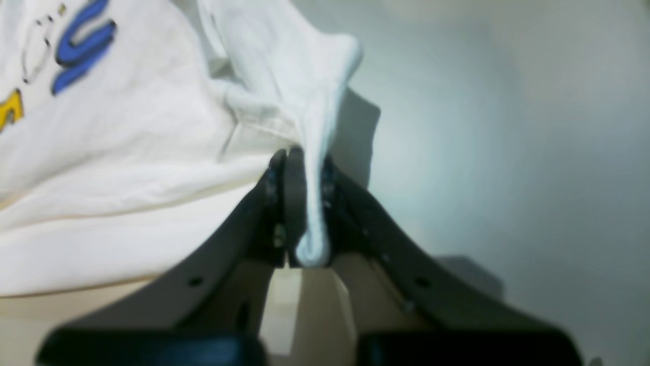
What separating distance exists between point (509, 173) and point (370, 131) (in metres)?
0.071

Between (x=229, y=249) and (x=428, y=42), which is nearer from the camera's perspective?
(x=229, y=249)

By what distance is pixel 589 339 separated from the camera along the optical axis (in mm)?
120

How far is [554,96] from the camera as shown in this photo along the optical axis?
0.431 ft

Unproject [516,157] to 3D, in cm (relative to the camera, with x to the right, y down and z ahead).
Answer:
(9.1, -1.3, 13.3)

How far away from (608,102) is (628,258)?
0.069m

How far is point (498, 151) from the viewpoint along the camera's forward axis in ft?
0.445

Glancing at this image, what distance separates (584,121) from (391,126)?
87 millimetres

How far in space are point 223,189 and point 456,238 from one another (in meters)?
0.119

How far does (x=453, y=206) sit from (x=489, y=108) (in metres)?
0.053

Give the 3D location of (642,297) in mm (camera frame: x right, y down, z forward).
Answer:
(135, 49, 116)

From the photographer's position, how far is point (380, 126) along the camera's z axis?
0.155 metres

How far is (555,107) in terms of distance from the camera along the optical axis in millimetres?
131

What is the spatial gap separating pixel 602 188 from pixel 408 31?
122 millimetres

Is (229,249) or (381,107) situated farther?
(381,107)

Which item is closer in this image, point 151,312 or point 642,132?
point 151,312

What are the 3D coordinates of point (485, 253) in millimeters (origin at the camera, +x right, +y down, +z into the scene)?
(77, 34, 134)

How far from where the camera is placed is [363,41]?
164 millimetres

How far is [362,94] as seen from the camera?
0.524ft

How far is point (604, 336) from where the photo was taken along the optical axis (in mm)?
118

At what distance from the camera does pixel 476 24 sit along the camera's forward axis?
5.80 inches
